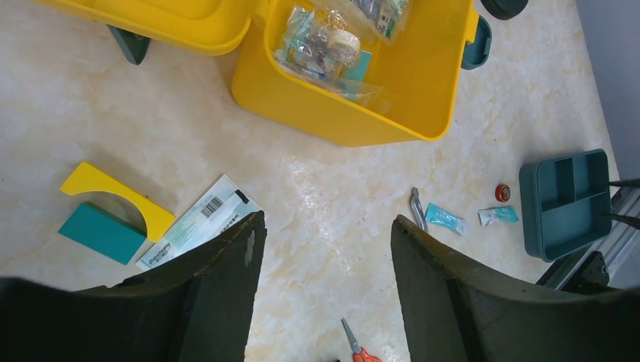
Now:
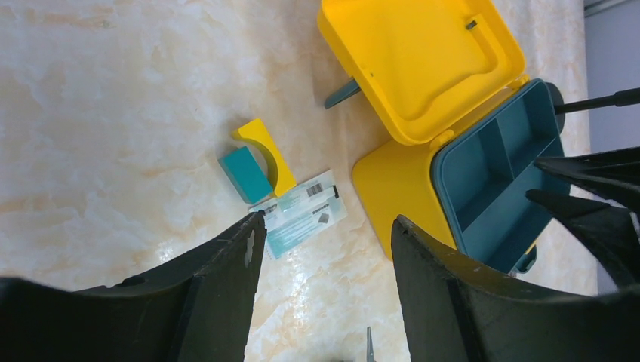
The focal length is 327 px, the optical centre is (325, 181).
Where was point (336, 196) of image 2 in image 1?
[244, 201]
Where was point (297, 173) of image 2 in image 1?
[182, 196]
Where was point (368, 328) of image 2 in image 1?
[342, 320]
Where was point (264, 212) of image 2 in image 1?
[156, 258]
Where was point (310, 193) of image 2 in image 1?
[207, 213]
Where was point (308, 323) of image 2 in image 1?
[266, 346]
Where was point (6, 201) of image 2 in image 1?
out of view
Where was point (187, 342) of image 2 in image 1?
on the gripper
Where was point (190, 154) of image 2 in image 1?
[24, 236]
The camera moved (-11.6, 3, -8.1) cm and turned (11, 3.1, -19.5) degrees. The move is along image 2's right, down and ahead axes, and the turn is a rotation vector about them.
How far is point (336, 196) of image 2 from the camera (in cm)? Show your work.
Same point in image 1: (244, 201)
Lens distortion: small
Without the rotation = (244, 201) rotated by (-11, -3.1, 19.5) degrees = (210, 232)
Shift in x = 210 − 336 = -126 px
Pixels from centre = 210 − 325 = -115 px
Depth = (focal length × move right − pixels from centre × move ahead) / shift = (327 × (-11.6) − (-115) × (-8.1)) / (-126) = (-3793.2 − 931.5) / (-126) = -4724.7 / (-126) = 37.5 cm
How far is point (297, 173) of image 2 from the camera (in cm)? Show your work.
Same point in image 1: (182, 196)
Lens distortion: small
Without the rotation = (182, 196) rotated by (-11, -3.1, 19.5) degrees = (151, 206)
Shift in x = 151 − 297 = -146 px
Pixels from centre = 151 − 325 = -174 px
Depth = (focal length × move right − pixels from centre × move ahead) / shift = (327 × (-11.6) − (-174) × (-8.1)) / (-146) = (-3793.2 − 1409.4) / (-146) = -5202.6 / (-146) = 35.6 cm
